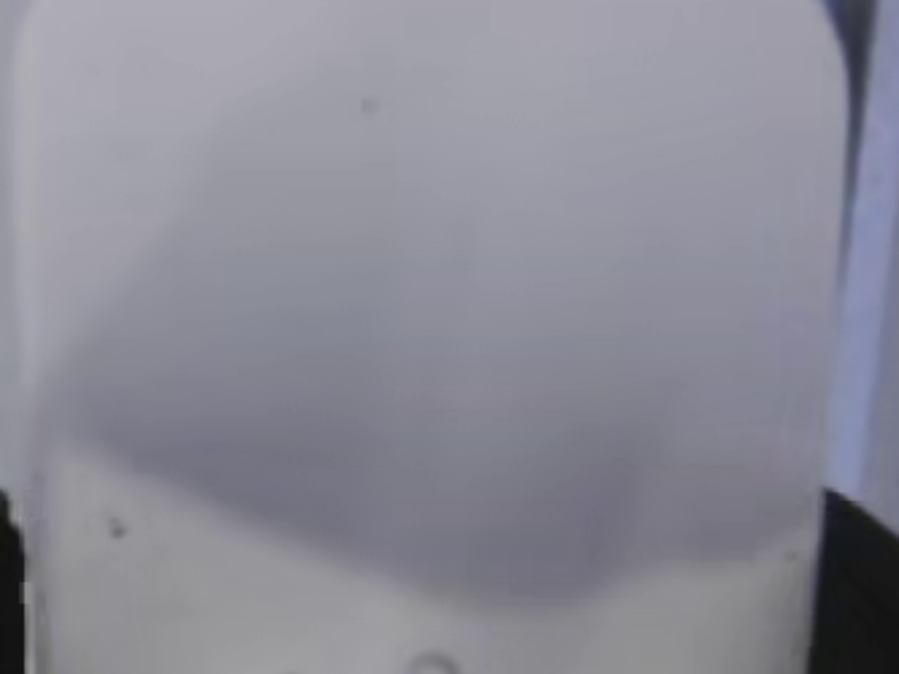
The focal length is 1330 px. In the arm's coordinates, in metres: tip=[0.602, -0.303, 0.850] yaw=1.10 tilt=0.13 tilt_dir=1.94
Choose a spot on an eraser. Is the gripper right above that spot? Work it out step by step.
Eraser: at (421, 318)
Going straight down, the gripper lands at: (386, 573)
Gap right in the picture ≈ 0.002 m
Gap up in the picture ≈ 0.029 m
Picture right, in the arm's axes = (cos(yaw), sin(yaw)) = (cos(1.10), sin(1.10)) = (0.454, 0.891)
Picture up, in the arm's axes = (-sin(yaw), cos(yaw)) = (-0.891, 0.454)
Move = gap right × picture right + gap up × picture up = 0.002 × (0.454, 0.891) + 0.029 × (-0.891, 0.454) = (-0.025, 0.015) m
Target = tip + move = (0.602, -0.303) + (-0.025, 0.015) = (0.577, -0.288) m
Distance to move = √((-0.025)² + 0.015²) = 0.029 m
Lined up (within 0.02 m)? 0.029 ≥ 0.02, so no
